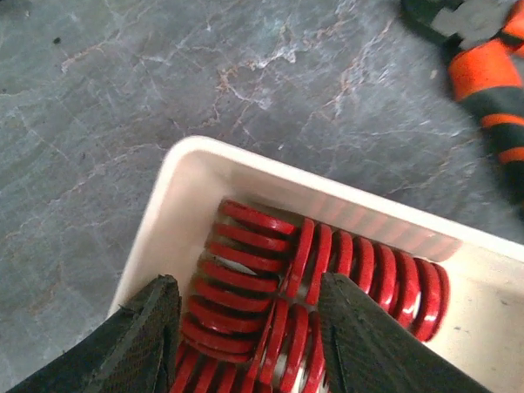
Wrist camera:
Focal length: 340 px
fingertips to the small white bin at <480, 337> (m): 0.10
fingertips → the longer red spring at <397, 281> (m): 0.05
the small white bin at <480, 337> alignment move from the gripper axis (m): right by 0.09; down by 0.04
